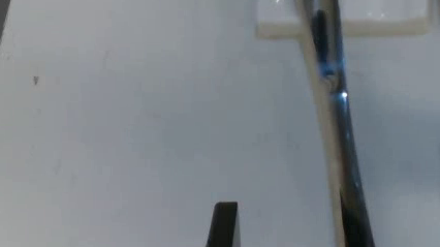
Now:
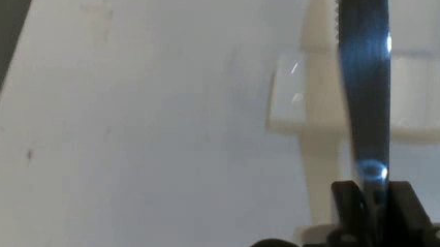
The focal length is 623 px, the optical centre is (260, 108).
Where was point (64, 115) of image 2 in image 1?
[64, 42]
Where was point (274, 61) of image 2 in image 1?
out of view
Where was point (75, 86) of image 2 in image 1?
[72, 14]
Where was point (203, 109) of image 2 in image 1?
[194, 23]
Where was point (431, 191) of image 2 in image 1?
[415, 80]
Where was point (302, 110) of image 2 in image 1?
[286, 13]
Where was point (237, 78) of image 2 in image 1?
out of view
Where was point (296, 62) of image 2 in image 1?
out of view
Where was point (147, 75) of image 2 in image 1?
out of view
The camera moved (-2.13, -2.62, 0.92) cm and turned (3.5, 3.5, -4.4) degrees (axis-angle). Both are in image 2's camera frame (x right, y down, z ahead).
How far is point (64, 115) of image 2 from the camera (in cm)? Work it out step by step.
Same point in image 1: (64, 42)
Lens distortion: small
With the camera's turn undone = (64, 42) rotated by (-3.5, -3.5, 4.4) degrees = (27, 63)
Parallax in y = 63 - 115 = -52 px
Pixels from centre = 63 - 108 = -45 px
Depth = (focal length * move down - pixels from centre * move ahead) / parallax = (623 * (-2.62) - (-45) * 0.92) / (-52) = (-1632.26 - (-41.4)) / (-52) = -1590.86 / (-52) = 30.6 cm
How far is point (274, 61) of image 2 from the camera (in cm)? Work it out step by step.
Same point in image 1: out of view, so can't triangulate
Depth ≈ 29.5 cm
